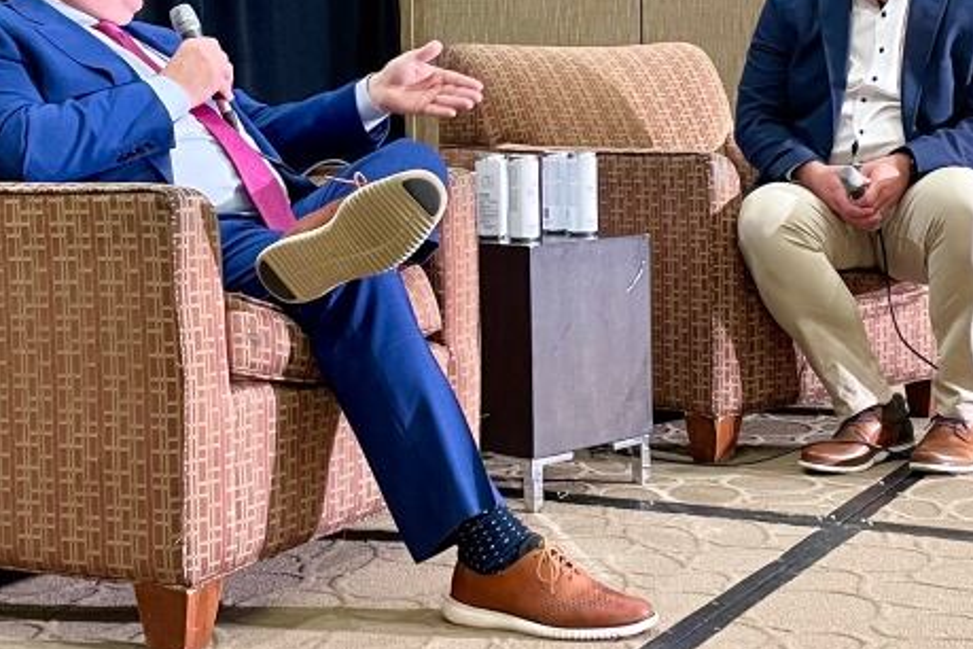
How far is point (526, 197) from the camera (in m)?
3.121
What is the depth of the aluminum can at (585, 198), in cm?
319.7
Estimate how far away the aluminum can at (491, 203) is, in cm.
314.1
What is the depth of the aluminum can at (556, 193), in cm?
321.1
